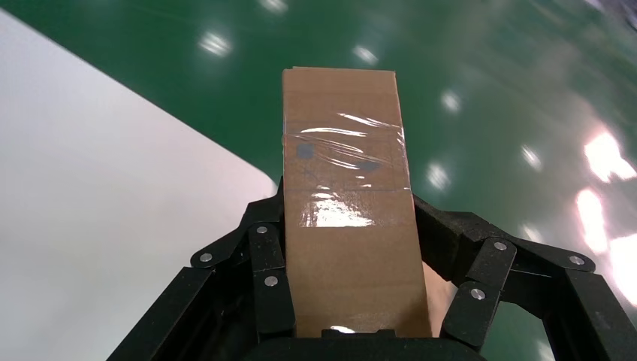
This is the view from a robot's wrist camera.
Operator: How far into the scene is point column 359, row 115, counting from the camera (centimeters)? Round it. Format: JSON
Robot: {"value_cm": 14}
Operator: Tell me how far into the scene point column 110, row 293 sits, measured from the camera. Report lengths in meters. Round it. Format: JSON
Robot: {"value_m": 0.19}
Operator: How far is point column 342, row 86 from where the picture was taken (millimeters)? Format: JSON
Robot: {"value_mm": 142}
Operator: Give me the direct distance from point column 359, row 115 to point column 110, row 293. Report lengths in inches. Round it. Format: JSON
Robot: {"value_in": 7}
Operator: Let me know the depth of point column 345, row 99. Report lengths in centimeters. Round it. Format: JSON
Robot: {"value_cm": 14}
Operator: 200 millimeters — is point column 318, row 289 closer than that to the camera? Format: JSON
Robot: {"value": true}
